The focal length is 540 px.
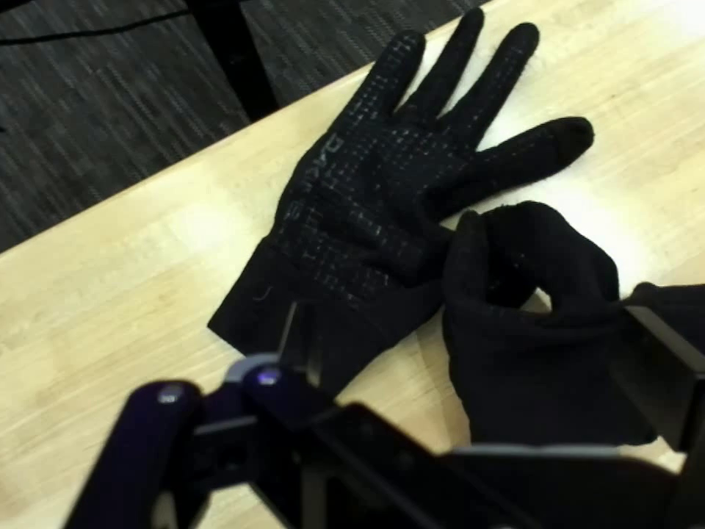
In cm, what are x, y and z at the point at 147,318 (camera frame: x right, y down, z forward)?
(-11.0, 2.9, 29.4)

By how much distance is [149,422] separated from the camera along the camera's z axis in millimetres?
98

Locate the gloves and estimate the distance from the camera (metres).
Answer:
[406, 214], 0.263 metres

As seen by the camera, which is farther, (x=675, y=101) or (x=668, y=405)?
(x=675, y=101)

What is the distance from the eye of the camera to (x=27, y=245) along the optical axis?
0.303 m

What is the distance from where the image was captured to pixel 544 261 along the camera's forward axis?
0.774ft

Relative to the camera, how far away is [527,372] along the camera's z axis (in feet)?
0.743

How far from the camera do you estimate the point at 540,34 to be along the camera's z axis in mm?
302

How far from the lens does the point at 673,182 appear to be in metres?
0.291

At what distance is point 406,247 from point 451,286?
3.3cm

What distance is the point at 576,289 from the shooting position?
220mm

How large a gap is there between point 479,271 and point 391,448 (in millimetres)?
179

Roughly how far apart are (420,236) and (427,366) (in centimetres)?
7.3

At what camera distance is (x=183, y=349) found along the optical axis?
0.955 ft

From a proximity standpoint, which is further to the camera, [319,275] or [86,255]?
[86,255]

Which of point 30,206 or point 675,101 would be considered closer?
point 675,101

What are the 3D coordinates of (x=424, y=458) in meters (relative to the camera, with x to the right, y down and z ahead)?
(0.011, 0.030, 0.083)

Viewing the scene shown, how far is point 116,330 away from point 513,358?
0.676 ft
